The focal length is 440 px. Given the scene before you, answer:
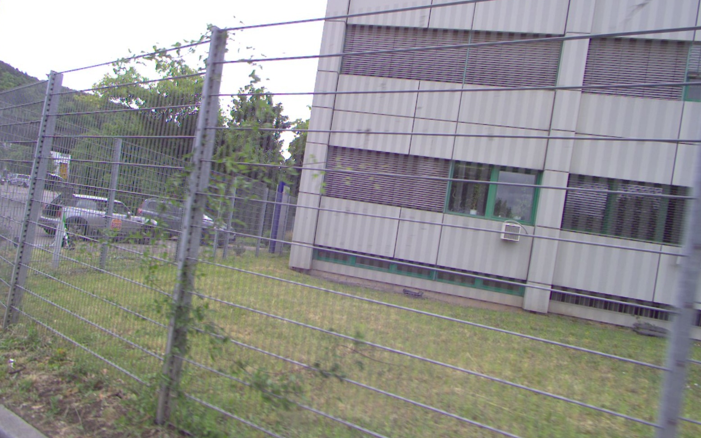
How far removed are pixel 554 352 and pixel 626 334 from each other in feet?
21.8

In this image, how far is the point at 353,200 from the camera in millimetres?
15103

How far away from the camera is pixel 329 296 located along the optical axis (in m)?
9.42

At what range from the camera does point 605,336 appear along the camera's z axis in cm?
1028

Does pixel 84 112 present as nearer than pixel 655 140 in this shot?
No

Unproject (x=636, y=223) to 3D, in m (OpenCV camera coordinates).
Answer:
(8.52, 0.14, 13.67)

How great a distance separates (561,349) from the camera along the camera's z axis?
24.0 ft

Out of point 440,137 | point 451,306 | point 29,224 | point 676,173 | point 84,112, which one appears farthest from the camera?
point 676,173

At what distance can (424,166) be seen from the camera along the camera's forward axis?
14.6 m

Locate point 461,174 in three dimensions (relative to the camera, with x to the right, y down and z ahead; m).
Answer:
(4.28, -1.63, 17.42)

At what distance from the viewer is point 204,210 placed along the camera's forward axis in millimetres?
2780

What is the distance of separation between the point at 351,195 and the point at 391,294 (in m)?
3.71

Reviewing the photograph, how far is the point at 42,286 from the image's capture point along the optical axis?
615 cm

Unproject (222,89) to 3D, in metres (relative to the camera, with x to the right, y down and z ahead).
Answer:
(-0.79, -0.77, 2.73)

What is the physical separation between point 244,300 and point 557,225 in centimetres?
1025

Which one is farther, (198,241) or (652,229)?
(652,229)

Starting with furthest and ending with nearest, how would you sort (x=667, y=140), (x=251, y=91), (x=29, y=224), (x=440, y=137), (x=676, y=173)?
(x=676, y=173), (x=29, y=224), (x=251, y=91), (x=440, y=137), (x=667, y=140)

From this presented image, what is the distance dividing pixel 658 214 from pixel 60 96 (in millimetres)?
15010

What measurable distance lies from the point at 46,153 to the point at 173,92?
84.0 inches

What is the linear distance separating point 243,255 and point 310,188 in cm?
346

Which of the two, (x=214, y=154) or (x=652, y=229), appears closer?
(x=214, y=154)

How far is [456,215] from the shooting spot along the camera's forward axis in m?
14.4

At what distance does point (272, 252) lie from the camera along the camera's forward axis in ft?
56.2
